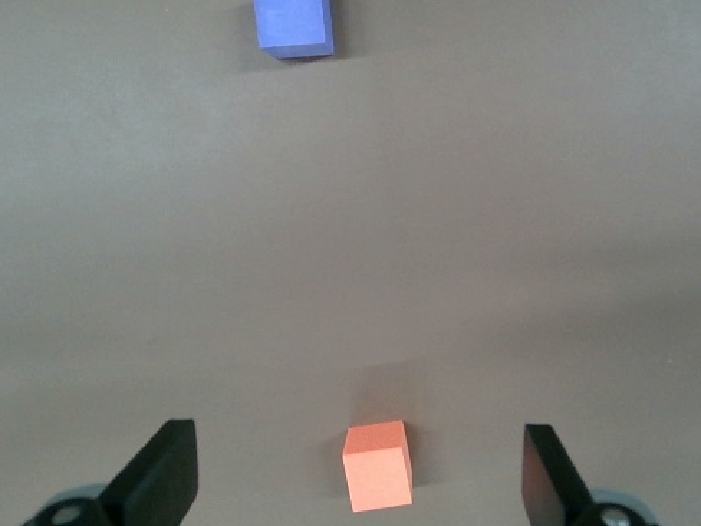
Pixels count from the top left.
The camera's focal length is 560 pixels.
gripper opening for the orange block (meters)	0.06
